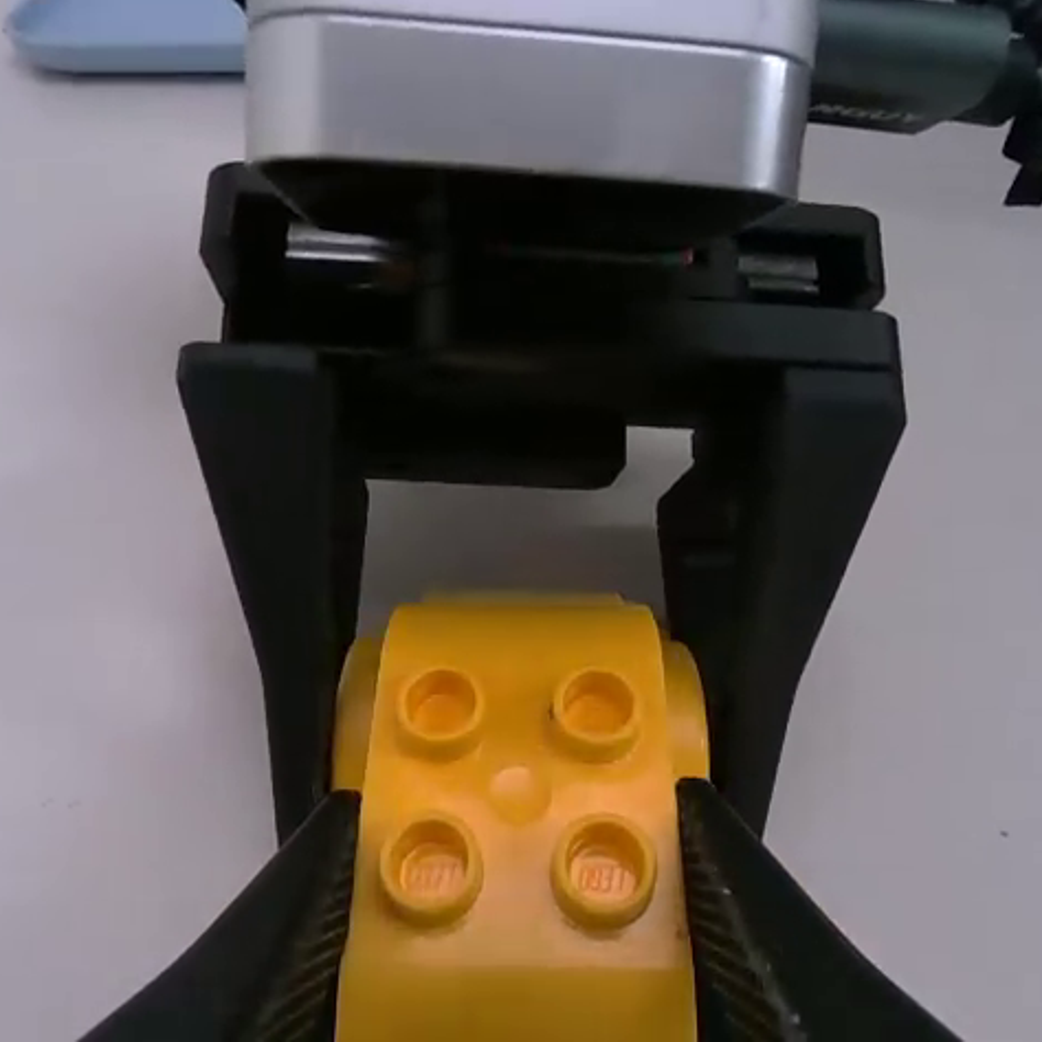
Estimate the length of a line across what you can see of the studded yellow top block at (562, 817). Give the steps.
Real span ≈ 3.2 cm
Edges: (359, 817), (678, 817)
Span in the image = 678 - 359 = 319 px
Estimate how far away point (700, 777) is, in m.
0.097
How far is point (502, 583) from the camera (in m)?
0.185
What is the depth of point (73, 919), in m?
0.136
